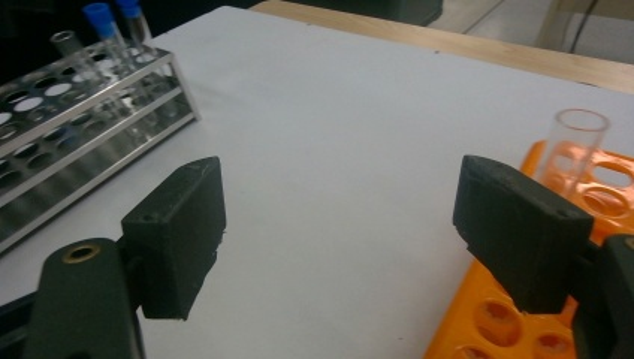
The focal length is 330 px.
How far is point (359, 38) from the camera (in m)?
0.432
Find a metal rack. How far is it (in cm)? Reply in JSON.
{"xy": [79, 126], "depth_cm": 26.7}
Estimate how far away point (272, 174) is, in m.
0.275
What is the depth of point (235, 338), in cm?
18.6
